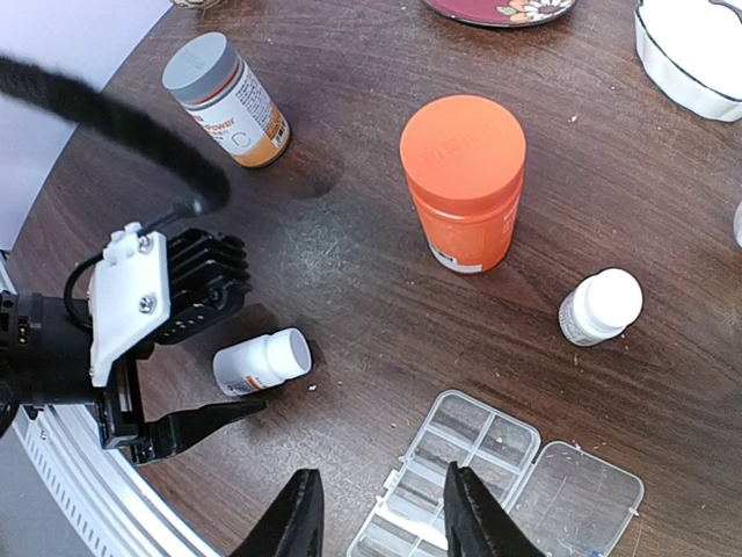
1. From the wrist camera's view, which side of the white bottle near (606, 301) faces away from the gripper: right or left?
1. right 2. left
1
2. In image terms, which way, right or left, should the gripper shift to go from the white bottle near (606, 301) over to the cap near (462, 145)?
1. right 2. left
2
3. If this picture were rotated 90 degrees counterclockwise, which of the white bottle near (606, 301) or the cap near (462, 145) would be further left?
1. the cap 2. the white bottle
1
